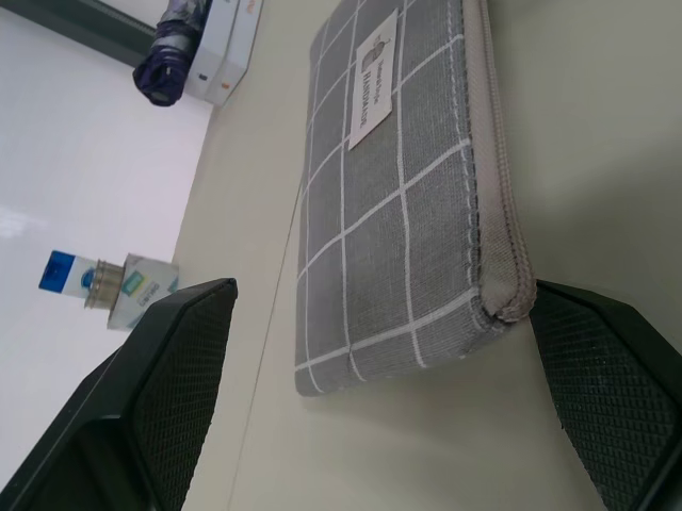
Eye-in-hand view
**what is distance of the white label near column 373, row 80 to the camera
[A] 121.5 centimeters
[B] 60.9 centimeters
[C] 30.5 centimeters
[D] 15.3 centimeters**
[D]

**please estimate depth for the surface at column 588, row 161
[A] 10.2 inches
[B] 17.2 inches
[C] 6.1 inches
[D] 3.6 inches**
[D]

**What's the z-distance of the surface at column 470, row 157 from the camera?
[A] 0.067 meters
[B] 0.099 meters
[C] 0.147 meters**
[B]

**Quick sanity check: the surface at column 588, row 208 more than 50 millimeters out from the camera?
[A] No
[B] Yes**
[B]

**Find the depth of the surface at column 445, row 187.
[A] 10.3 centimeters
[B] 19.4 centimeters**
[A]

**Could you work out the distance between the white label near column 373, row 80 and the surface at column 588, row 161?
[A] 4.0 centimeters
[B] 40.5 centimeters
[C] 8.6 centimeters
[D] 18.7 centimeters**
[C]

